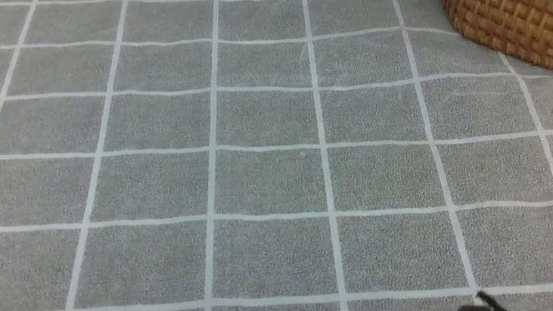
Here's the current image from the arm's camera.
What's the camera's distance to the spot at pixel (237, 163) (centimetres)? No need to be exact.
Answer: That's 28 centimetres.
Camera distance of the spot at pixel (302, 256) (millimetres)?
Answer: 248 millimetres from the camera.
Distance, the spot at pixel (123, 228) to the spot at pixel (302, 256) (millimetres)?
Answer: Roughly 68 millimetres in a straight line.
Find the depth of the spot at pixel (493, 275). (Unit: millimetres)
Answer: Looks like 243 millimetres.
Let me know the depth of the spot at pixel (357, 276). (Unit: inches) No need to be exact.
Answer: It's about 10 inches away.
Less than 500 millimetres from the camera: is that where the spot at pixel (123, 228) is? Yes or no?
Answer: Yes.
